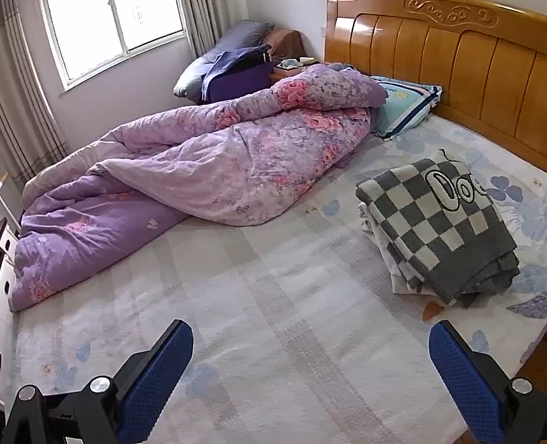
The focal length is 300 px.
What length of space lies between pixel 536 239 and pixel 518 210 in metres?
0.124

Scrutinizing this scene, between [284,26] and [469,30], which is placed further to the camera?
[284,26]

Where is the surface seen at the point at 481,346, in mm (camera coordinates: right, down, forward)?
(410, 249, 457)

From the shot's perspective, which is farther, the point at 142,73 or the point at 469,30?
the point at 142,73

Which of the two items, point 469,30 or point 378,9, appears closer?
point 469,30

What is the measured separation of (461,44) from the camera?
922mm

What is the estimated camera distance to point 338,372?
0.492 metres

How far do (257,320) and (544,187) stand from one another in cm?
103.7

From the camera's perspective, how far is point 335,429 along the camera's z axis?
0.411 m

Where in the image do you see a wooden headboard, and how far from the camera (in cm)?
(495, 68), 82.2 cm

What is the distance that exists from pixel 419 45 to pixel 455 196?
992 mm

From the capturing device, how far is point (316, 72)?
960mm

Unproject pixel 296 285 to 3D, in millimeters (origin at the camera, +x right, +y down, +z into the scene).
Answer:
(51, 142, 664)

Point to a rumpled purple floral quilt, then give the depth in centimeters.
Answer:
(195, 179), 87.8 centimeters

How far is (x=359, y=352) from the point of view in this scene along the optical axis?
0.512 metres

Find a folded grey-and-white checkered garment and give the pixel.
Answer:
(440,223)

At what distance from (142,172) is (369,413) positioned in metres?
0.884

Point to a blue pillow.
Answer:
[403, 106]

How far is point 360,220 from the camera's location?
78.9 cm

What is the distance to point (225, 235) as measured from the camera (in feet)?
2.755

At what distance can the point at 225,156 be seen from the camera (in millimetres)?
910
